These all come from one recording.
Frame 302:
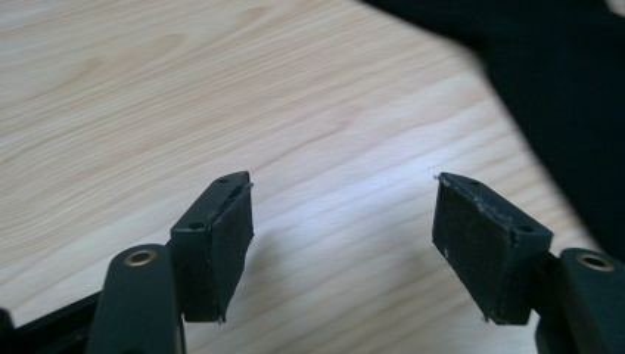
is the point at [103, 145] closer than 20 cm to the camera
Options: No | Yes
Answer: Yes
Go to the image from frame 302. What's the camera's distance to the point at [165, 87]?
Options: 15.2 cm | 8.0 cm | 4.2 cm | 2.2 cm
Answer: 15.2 cm
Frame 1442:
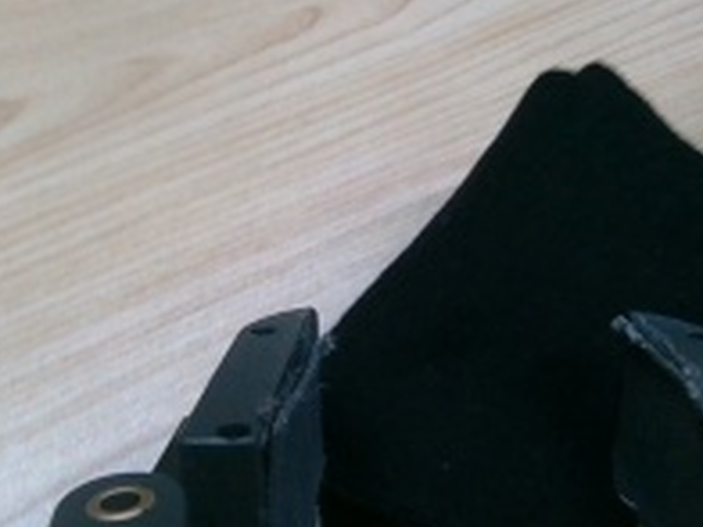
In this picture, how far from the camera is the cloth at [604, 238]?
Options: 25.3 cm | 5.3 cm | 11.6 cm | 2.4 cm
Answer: 11.6 cm
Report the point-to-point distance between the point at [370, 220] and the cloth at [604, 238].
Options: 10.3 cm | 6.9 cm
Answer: 6.9 cm
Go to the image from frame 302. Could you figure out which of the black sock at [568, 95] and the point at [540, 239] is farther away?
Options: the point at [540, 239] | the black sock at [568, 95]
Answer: the black sock at [568, 95]
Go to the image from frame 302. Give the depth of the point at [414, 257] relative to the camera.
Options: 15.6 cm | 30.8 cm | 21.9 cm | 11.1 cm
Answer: 11.1 cm
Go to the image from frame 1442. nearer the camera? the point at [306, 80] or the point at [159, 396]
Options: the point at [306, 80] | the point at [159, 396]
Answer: the point at [159, 396]
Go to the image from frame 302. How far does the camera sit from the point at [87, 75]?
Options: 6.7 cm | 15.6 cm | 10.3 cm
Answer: 15.6 cm
